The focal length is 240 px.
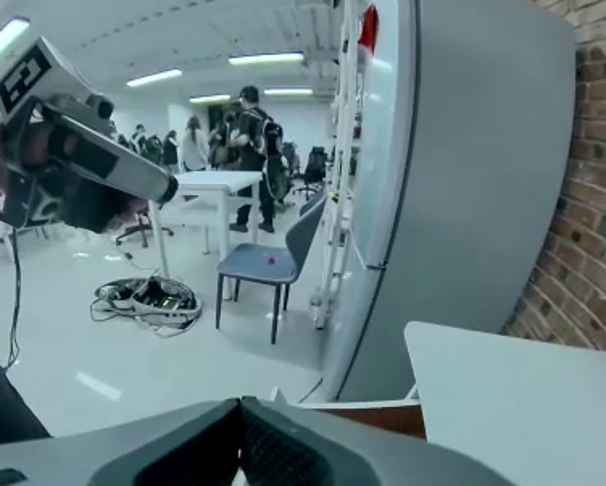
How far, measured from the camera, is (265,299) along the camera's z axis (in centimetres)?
159.7

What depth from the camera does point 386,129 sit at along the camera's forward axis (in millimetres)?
597

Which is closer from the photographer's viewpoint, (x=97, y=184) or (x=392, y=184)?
(x=97, y=184)

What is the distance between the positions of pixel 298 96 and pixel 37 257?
14.860ft

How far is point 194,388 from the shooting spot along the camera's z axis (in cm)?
89.3

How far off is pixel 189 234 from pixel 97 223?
2579mm

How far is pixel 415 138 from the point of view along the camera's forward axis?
55.7cm

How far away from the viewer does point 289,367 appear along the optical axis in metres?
1.11

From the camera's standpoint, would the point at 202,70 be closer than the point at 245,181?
No

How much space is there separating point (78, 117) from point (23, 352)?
164.8 centimetres

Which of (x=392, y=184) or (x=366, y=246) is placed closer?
(x=392, y=184)

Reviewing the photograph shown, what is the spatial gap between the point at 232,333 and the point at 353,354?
2.425ft

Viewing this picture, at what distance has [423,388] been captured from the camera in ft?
0.86

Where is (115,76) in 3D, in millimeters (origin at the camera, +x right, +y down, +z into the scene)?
(-3266, -3314, 3312)

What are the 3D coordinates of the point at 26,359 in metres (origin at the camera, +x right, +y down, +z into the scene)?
(-1.486, 0.609, 0.691)

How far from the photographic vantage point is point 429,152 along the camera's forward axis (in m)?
0.57

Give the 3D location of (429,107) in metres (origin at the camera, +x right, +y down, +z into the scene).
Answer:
(0.299, -0.311, 0.530)

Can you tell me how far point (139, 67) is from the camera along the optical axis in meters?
3.30

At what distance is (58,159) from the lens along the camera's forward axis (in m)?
0.13

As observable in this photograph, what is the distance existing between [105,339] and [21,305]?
98.8 centimetres

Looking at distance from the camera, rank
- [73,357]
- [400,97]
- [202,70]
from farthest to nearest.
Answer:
[202,70] → [73,357] → [400,97]

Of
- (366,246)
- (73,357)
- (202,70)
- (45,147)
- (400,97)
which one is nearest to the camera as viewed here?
(45,147)

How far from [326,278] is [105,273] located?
1792 mm
